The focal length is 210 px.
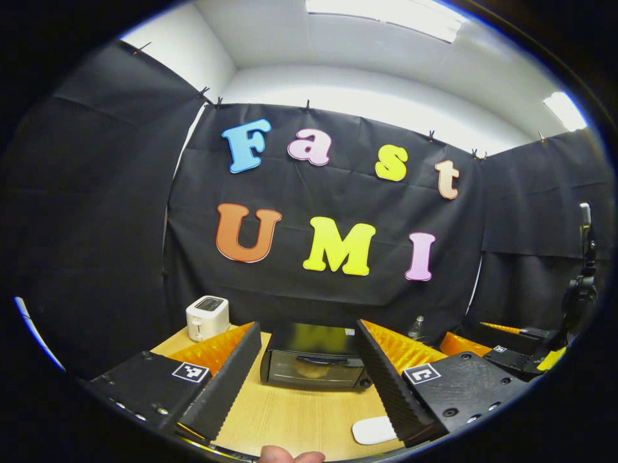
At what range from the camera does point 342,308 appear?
0.90 m

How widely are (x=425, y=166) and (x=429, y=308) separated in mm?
848

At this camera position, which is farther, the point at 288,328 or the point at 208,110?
the point at 208,110

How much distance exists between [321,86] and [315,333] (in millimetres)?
1446

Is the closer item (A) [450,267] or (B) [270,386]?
(B) [270,386]

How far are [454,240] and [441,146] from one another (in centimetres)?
62.2

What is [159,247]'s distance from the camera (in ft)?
2.48

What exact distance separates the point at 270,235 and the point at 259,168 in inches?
14.34

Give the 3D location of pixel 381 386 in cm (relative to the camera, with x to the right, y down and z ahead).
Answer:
(3.7, 9.2, 7.3)

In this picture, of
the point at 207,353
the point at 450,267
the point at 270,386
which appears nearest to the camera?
the point at 207,353

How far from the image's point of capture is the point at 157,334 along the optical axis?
27.21 inches

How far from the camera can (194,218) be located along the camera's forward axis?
85.1cm

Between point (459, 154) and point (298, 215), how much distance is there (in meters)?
1.04

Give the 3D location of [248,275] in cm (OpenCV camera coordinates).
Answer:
(-27.9, 22.6, 89.0)

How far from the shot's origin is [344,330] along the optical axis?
57.4 centimetres

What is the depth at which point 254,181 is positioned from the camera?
0.92m

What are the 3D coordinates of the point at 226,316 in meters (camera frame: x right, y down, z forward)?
(-0.336, 0.386, 0.722)

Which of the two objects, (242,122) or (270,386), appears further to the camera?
(242,122)

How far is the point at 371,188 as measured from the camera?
3.053 feet

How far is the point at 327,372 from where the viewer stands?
40.9 cm

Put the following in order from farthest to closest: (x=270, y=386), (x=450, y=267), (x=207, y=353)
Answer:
(x=450, y=267) → (x=270, y=386) → (x=207, y=353)

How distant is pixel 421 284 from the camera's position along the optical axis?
0.88 meters

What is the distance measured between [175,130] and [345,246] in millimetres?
1031
